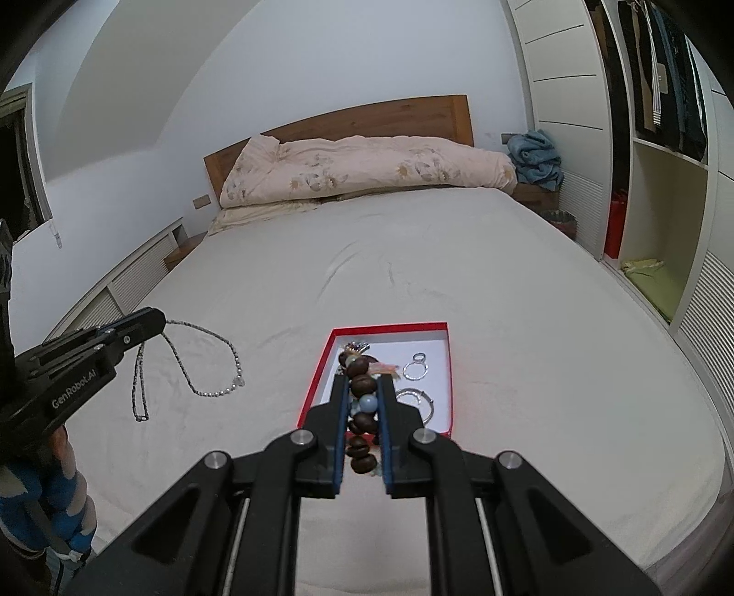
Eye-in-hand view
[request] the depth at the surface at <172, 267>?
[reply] About 1.76 meters
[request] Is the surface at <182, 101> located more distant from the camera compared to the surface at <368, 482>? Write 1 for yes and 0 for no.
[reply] 1
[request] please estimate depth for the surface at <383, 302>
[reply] About 0.60 meters
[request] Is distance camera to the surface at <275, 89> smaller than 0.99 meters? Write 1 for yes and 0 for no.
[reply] 0
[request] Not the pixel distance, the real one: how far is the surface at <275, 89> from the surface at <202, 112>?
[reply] About 0.57 meters
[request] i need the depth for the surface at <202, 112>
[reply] About 1.40 meters
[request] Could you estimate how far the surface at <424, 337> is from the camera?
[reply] About 0.47 meters
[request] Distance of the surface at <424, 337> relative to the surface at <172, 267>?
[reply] About 2.04 meters
